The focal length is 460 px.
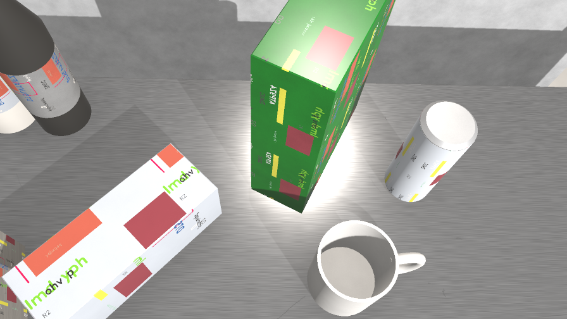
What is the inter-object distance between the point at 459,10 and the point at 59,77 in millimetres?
820

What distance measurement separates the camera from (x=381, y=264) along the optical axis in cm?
44.9

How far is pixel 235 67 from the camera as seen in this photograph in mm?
1127

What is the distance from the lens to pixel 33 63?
425mm

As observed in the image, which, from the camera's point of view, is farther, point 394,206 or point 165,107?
point 165,107

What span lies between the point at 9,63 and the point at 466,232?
49.3 cm

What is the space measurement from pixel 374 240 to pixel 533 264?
0.198 metres

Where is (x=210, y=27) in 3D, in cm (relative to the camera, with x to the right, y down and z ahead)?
(-16.1, -29.0, 100.2)

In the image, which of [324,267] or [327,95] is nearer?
[327,95]

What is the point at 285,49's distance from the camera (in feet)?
1.025

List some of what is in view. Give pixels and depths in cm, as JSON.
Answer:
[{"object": "box", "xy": [308, 90], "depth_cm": 31.1}, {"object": "can", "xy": [430, 150], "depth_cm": 41.6}, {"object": "mug", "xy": [356, 267], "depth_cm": 47.9}]

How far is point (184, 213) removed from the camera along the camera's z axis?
423 millimetres

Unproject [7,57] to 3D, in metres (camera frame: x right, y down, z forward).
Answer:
(-0.247, -0.091, 0.407)

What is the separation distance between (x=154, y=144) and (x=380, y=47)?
70.2cm

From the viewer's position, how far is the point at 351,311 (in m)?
0.431

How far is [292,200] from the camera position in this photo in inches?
19.23

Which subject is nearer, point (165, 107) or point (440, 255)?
point (440, 255)

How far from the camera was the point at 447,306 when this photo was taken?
1.545 feet
